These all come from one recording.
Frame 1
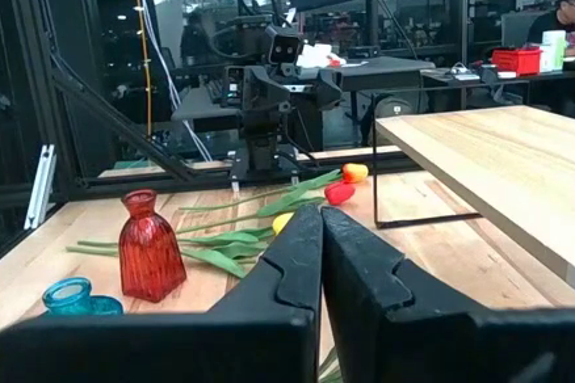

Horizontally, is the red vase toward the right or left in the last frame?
left
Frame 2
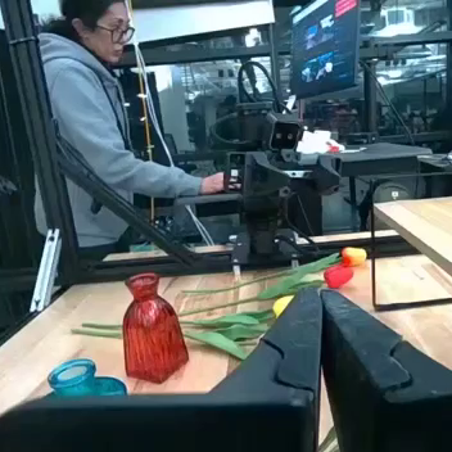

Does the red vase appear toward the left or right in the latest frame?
left
